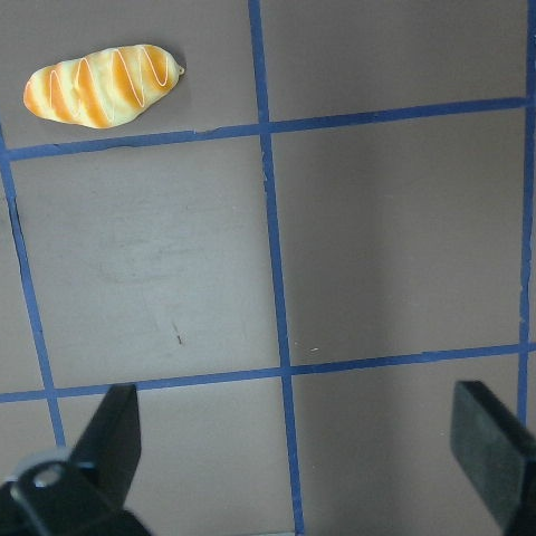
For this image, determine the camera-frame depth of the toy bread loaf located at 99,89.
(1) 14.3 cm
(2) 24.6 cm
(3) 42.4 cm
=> (3) 42.4 cm
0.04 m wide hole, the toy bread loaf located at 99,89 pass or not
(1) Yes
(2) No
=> (2) No
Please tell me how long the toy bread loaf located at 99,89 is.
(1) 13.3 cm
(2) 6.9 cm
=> (1) 13.3 cm
